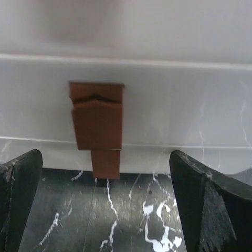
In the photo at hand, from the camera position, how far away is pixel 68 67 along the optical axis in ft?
0.252

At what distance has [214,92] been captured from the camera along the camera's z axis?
88mm

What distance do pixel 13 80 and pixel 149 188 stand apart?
0.508 ft

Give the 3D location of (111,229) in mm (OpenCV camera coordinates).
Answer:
(-12, 87, 189)

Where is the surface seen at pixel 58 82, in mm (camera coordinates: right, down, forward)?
(-25, -16, 84)

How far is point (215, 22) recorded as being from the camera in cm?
6.2

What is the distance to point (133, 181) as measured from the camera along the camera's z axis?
8.12 inches

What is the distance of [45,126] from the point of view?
0.390ft

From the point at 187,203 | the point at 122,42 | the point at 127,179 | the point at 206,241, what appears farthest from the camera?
the point at 127,179

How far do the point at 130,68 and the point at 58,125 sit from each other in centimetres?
5.8

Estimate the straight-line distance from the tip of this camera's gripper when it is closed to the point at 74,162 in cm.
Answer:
4.1

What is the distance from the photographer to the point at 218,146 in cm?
14.0

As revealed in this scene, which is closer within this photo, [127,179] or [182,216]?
[182,216]

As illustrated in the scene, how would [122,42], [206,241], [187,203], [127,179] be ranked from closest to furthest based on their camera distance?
[122,42], [206,241], [187,203], [127,179]

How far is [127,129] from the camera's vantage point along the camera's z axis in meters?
0.119

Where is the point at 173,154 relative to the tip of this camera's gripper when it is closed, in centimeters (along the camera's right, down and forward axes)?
(4.3, -0.2, -0.7)

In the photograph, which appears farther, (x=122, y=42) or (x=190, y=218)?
(x=190, y=218)

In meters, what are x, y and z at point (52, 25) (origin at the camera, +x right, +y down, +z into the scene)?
(-0.021, -0.028, 0.063)

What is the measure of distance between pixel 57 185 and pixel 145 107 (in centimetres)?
13.9

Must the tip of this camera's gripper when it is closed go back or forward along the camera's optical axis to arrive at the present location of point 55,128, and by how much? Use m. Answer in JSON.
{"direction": "back", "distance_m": 0.028}

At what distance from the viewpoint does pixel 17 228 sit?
0.110 meters

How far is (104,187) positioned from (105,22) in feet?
0.538

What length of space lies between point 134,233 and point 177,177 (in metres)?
0.084

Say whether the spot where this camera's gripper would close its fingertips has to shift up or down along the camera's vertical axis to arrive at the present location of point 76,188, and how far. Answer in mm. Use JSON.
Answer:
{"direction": "down", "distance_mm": 37}

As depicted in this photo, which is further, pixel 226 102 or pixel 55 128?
pixel 55 128

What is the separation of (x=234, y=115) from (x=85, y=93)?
6.7cm

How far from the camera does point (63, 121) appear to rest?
112 mm
